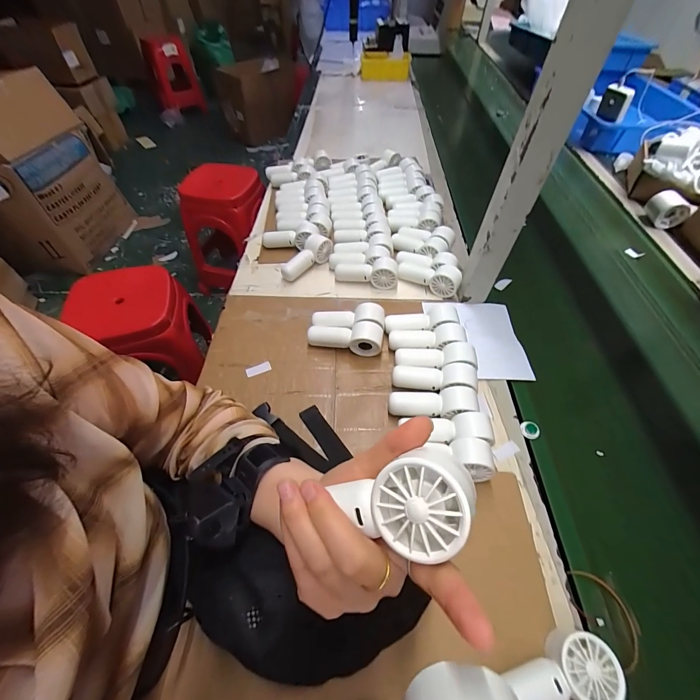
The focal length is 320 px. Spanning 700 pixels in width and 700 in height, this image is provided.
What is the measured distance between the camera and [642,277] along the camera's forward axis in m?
0.636

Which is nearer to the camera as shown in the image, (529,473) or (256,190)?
(529,473)

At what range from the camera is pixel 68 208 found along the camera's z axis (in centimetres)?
141.7

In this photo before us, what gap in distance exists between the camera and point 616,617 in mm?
314

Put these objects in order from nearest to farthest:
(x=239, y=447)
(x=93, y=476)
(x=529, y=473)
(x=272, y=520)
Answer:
(x=93, y=476)
(x=272, y=520)
(x=239, y=447)
(x=529, y=473)

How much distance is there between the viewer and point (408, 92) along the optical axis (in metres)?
1.248

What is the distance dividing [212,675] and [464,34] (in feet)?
8.861

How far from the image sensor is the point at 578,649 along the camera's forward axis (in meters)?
0.270

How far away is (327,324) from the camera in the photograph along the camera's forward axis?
0.490m

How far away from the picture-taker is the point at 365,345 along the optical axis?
0.474 meters

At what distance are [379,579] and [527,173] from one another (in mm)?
443

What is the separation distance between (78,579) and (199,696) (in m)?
0.207

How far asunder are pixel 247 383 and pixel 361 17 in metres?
2.485

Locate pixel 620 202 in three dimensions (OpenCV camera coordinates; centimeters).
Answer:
(63.9, -34.9, 76.2)

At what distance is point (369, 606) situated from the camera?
17.2cm

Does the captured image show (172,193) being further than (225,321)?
Yes

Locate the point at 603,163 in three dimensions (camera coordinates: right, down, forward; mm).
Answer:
(692, -509, 879)

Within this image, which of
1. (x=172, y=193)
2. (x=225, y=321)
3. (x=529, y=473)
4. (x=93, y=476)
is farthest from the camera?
(x=172, y=193)

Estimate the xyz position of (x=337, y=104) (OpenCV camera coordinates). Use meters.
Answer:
(-0.045, -0.862, 1.131)

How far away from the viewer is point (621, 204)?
0.755 meters

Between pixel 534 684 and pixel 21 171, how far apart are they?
77.74 inches

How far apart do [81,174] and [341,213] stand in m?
1.491

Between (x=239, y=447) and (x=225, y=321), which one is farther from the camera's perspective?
(x=225, y=321)
